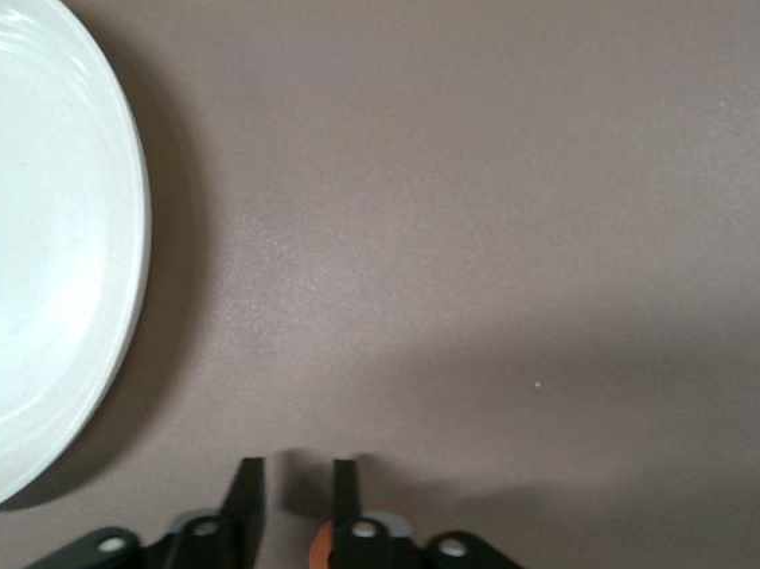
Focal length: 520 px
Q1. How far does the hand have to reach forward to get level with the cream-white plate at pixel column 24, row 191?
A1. 41 millimeters

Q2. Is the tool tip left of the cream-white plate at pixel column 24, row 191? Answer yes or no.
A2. no

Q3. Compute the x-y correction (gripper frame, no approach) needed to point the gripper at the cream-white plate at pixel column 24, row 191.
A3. left by 104 millimeters; up by 97 millimeters

